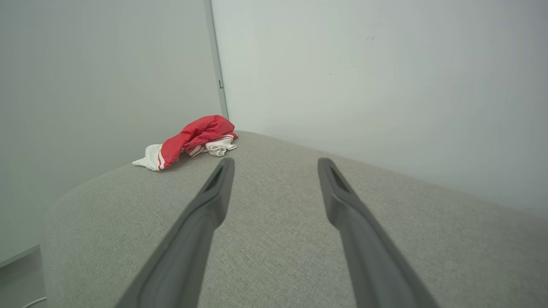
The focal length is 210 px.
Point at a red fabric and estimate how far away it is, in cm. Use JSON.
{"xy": [212, 126], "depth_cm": 53.5}
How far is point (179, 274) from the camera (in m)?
0.057
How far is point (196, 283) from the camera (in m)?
0.064
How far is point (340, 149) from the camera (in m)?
0.677
